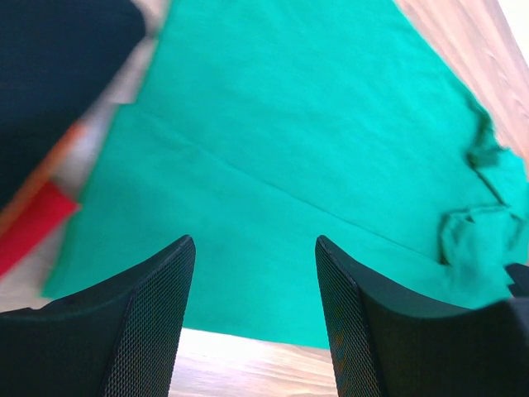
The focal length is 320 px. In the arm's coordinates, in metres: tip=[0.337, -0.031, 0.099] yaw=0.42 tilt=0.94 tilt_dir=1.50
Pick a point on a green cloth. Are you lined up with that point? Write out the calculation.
Green cloth: pixel (287, 123)
Going straight down, the gripper lands at: (191, 222)
Gap right in the image ~ 0.079 m
Gap up in the image ~ 0.071 m
Image right, in the arm's axes = (cos(yaw), sin(yaw)) = (cos(0.42), sin(0.42)) = (0.913, 0.408)
Image up, in the arm's axes = (-sin(yaw), cos(yaw)) = (-0.408, 0.913)
Move = gap right * image right + gap up * image up = 0.079 * (0.913, 0.408) + 0.071 * (-0.408, 0.913) = (0.043, 0.097) m
Goal = tip + move = (0.337, -0.031) + (0.043, 0.097) = (0.380, 0.066) m
Length of the move = sqrt(0.043**2 + 0.097**2) = 0.106 m
Lined up (within 0.02 m)? 0.106 >= 0.02, so no
